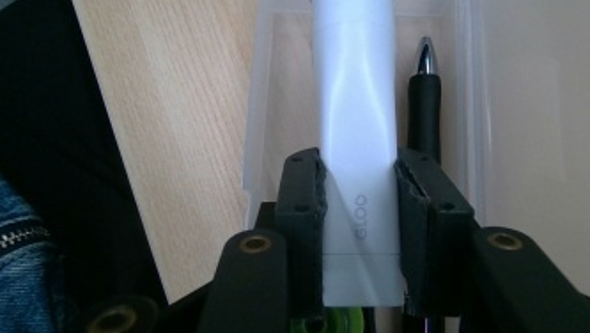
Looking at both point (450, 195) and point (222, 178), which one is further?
point (222, 178)

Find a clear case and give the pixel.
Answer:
[259,117]

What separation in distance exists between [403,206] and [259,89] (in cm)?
8.2

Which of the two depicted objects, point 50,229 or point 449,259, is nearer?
point 449,259

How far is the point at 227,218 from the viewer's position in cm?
14.4

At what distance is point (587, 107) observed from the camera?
135mm

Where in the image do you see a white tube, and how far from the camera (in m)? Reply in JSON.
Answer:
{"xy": [355, 107], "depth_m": 0.094}

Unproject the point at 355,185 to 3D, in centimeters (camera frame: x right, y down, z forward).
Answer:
(1.5, 0.4, 9.3)

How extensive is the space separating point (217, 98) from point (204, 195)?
3.8cm

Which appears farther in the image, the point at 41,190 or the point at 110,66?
the point at 41,190

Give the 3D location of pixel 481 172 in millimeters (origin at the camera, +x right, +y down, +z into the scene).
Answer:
(68, 2, 136)

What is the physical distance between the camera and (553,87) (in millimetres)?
138

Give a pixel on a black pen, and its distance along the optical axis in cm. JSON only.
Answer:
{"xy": [426, 107], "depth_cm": 13.2}

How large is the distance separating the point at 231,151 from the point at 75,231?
11.9cm

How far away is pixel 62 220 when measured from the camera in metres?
0.213

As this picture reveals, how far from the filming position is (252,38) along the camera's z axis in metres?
0.153

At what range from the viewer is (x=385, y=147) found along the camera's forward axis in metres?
0.093

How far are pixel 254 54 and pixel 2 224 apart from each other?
133 millimetres

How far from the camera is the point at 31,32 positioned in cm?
24.9

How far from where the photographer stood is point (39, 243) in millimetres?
179
